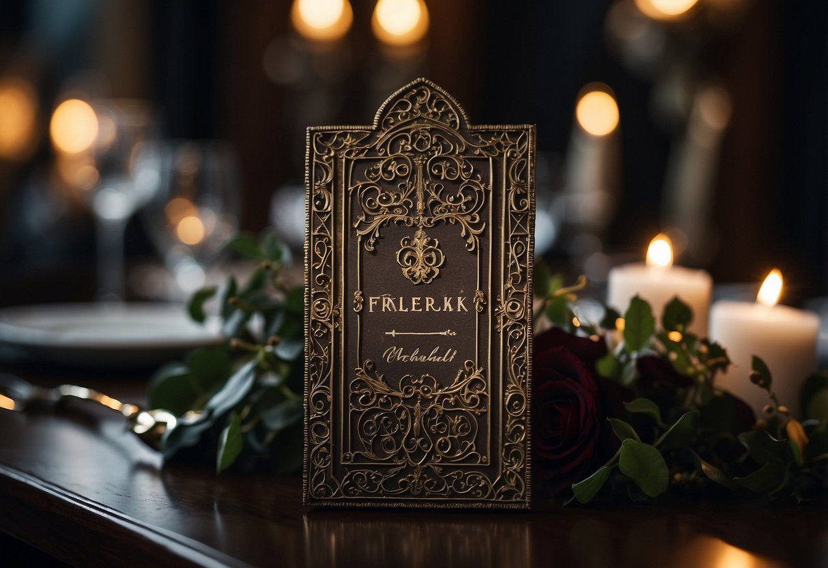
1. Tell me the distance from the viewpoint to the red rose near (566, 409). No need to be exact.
63 cm
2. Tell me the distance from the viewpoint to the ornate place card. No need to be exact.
63 cm
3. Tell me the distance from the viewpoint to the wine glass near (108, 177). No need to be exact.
139 cm
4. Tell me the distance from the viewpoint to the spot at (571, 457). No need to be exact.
62 cm
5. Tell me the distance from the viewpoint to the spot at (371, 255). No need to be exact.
63 cm
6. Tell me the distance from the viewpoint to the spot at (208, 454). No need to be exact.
69 cm
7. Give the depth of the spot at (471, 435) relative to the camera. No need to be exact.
62 cm
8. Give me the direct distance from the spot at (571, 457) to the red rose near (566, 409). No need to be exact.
2 cm
